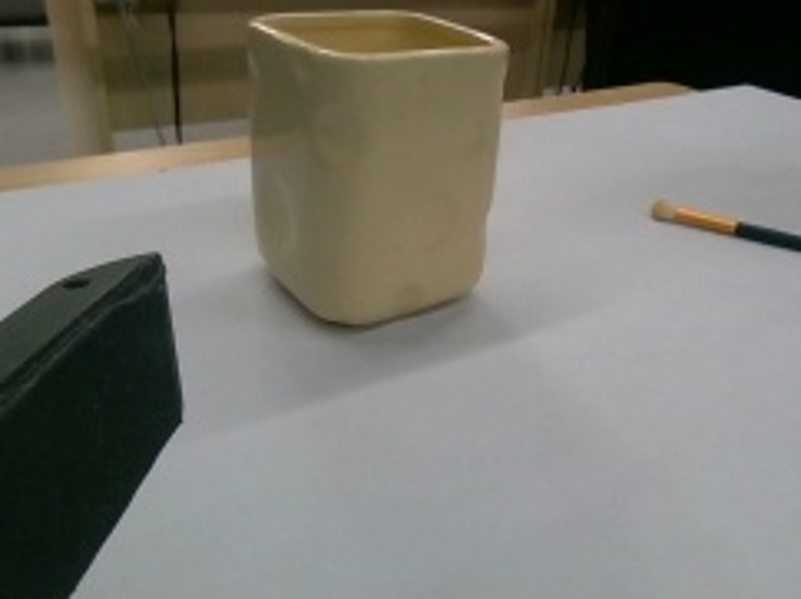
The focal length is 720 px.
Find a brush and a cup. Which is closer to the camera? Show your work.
Brush: pixel (786, 243), depth: about 39.8 cm
Cup: pixel (375, 163), depth: about 25.6 cm
Compare the depths: 25.6 < 39.8
Closer to the camera: cup
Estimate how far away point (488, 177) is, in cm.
29.1
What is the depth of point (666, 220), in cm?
42.0
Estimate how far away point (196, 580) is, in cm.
18.6
